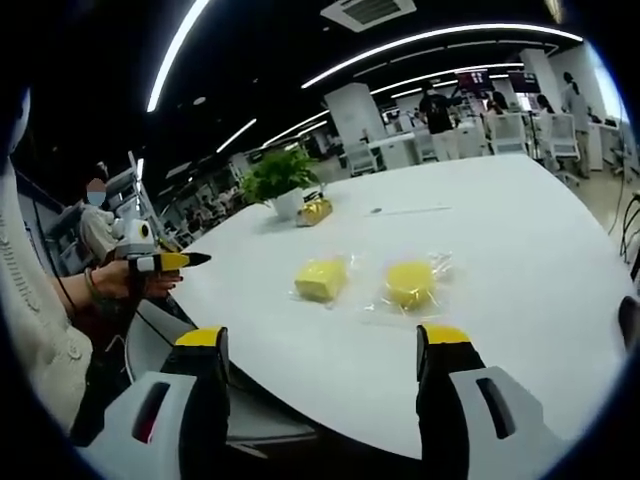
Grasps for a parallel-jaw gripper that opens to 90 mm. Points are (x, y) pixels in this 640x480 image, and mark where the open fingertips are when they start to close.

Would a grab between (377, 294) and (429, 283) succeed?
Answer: No

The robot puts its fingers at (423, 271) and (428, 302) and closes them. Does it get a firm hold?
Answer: Yes

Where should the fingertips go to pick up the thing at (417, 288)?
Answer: [[385, 294], [437, 282]]

